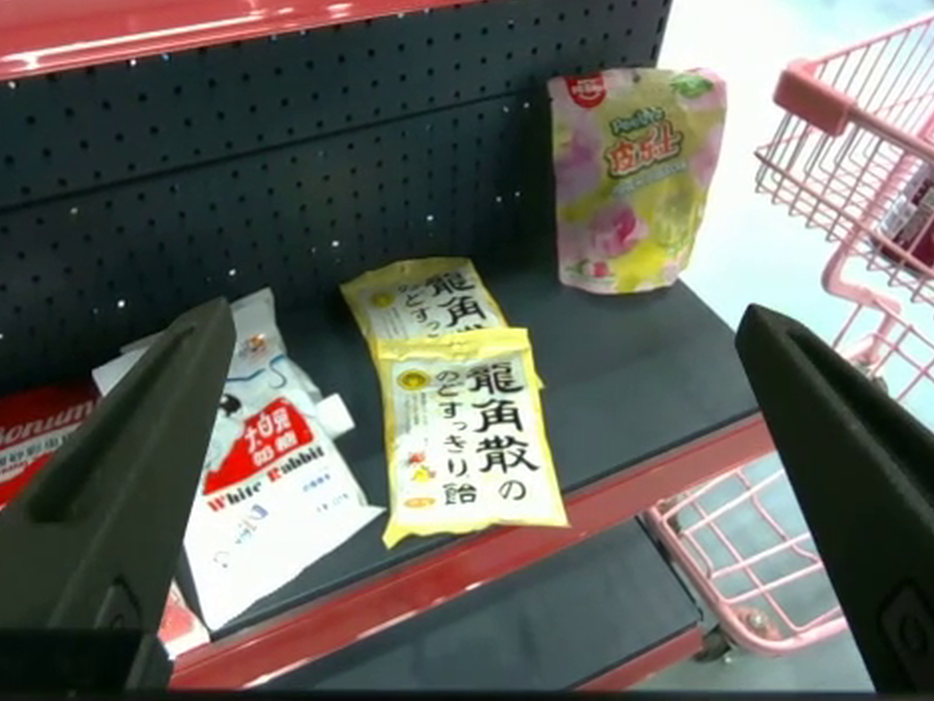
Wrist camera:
From the image, the width of the crisp bag at (638, 116) is estimated at 15.2 cm.
